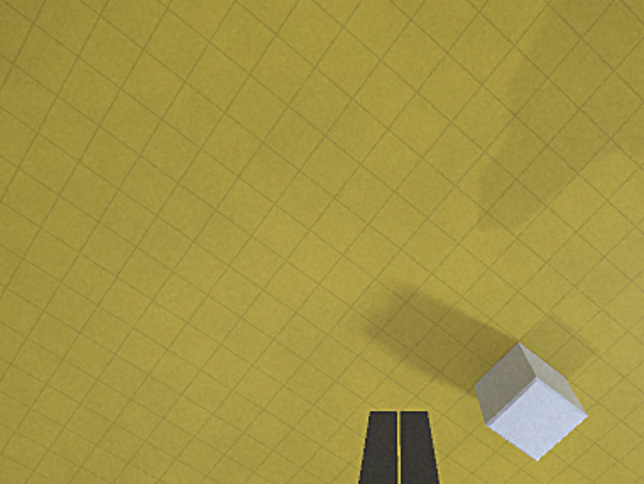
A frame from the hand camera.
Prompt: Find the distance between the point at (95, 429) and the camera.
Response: 241 mm.

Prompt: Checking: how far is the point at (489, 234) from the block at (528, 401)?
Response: 70 mm.

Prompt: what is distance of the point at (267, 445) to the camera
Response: 230 mm.

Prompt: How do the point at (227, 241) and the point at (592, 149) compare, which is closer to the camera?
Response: The point at (592, 149).

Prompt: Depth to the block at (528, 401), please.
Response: 168 mm.

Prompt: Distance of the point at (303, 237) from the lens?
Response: 195 mm.

